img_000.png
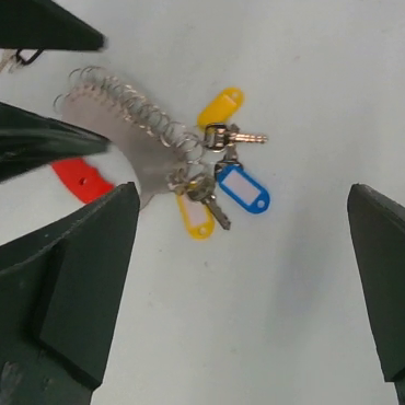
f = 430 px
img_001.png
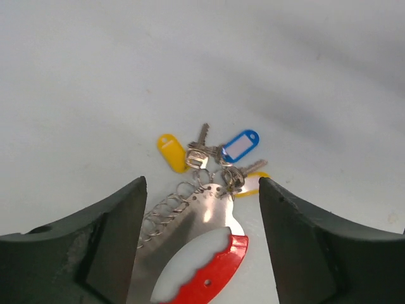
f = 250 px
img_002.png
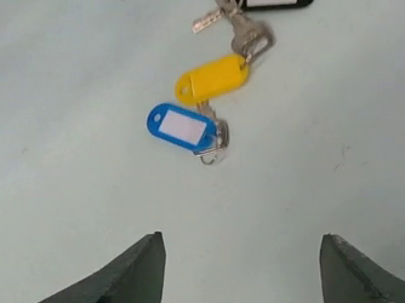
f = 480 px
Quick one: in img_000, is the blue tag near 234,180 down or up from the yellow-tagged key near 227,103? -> down
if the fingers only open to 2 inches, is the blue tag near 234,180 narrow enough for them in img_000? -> yes
